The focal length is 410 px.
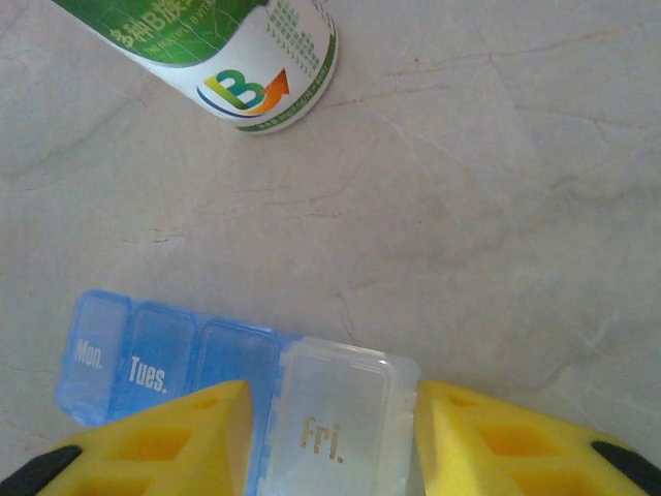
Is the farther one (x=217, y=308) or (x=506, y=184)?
(x=217, y=308)

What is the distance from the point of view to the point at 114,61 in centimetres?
19.8

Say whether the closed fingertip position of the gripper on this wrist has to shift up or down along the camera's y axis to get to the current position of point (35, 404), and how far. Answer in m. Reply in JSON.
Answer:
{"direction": "down", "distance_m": 0.033}

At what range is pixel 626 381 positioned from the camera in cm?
8.2

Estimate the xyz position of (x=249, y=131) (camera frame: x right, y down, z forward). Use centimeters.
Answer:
(-2.6, -4.0, 13.7)

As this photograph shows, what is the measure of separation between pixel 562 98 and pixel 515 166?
0.019 metres

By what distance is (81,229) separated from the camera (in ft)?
0.604

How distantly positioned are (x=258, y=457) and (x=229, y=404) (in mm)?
30

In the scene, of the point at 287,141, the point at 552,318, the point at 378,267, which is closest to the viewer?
the point at 552,318

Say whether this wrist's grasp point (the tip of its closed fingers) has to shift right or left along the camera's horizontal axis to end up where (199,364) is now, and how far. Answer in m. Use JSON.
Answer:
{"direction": "left", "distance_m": 0.035}

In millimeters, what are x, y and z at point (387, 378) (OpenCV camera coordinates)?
(14, 29, 90)

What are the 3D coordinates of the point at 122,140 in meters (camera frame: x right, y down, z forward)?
(-0.092, -0.049, 0.182)

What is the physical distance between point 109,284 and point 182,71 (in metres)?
0.101

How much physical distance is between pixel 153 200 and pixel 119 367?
0.071 meters

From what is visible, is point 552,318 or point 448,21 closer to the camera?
point 552,318

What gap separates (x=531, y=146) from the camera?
9.9 cm

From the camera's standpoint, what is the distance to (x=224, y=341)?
10.6cm

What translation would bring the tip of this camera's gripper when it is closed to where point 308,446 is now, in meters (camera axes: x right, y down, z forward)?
(-0.006, 0.011, 0.001)

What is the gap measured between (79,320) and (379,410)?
0.103 meters

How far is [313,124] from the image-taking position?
0.433ft

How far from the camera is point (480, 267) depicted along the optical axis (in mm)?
99

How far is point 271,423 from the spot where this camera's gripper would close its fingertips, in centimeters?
1.6

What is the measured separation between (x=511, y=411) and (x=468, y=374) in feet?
0.076

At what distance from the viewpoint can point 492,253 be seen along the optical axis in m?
0.098

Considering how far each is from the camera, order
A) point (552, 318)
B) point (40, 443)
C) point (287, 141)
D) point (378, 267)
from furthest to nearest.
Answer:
1. point (40, 443)
2. point (287, 141)
3. point (378, 267)
4. point (552, 318)

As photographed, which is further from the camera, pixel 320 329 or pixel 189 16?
pixel 320 329

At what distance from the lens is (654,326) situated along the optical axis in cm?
8.1
